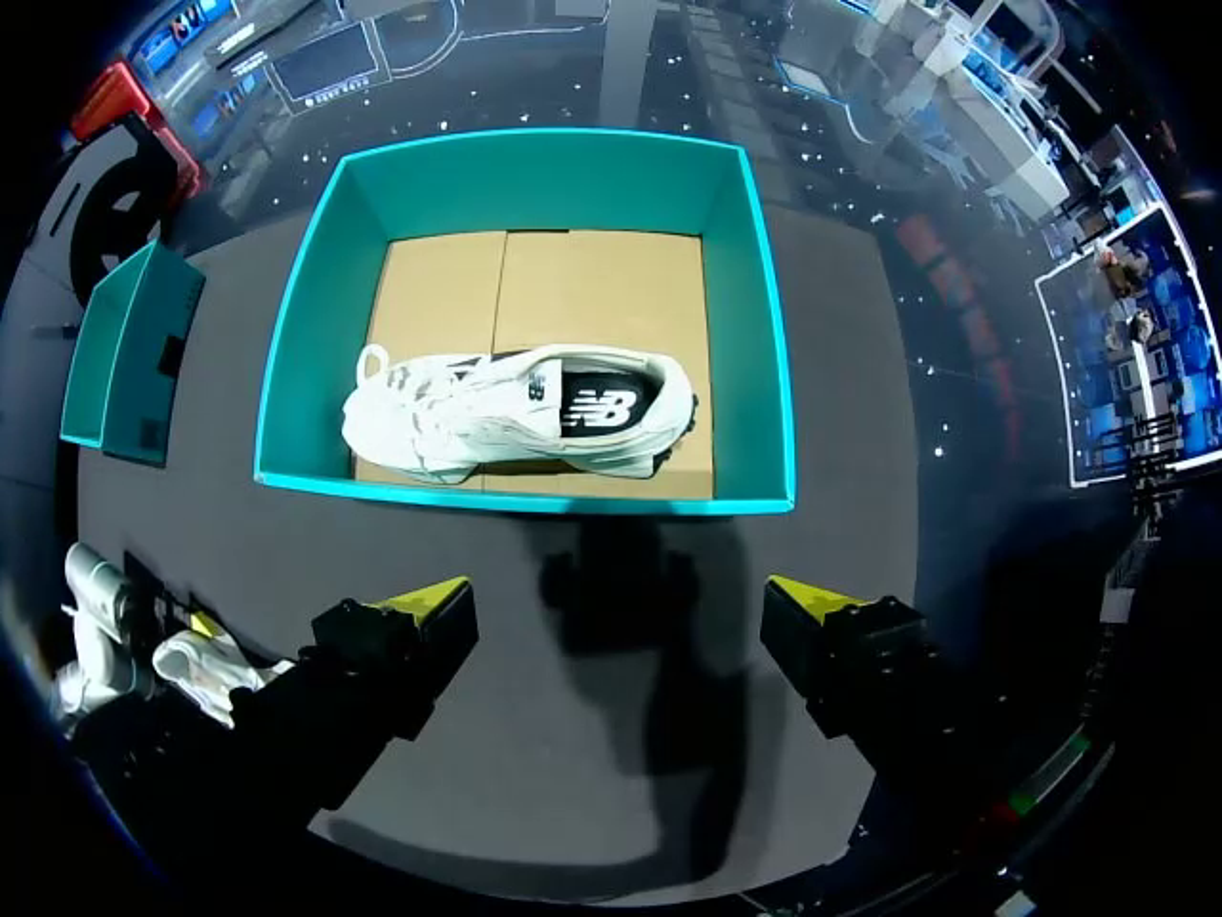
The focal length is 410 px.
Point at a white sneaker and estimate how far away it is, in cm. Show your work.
Location: (518, 409)
Opposite edges: (519, 352), (520, 461)
Size in the image = √((520 − 519)² + (461 − 352)²) = 109 px
Physical size ≈ 7.3 cm
Depth = focal length × physical size / size in the image = 410 × 7.3 / 109 = 27.5 cm
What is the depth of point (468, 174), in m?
0.297
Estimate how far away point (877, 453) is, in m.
0.395
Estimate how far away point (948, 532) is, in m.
0.391
